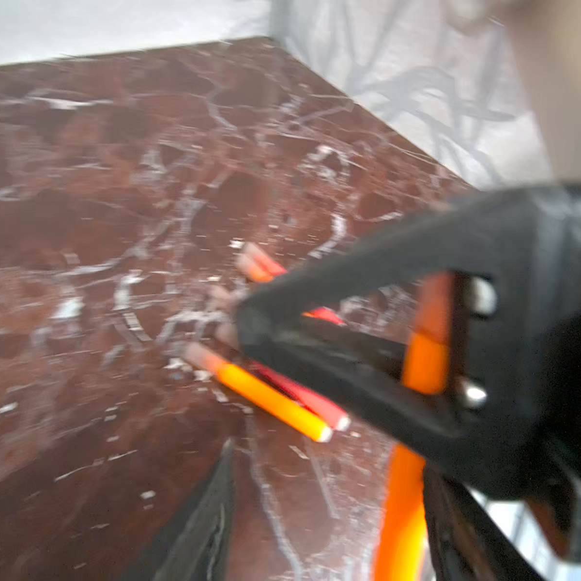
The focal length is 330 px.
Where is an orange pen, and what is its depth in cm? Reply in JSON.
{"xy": [202, 358], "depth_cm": 27.1}
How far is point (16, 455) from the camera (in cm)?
21.3
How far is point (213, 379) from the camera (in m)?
0.274
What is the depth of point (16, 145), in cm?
35.6
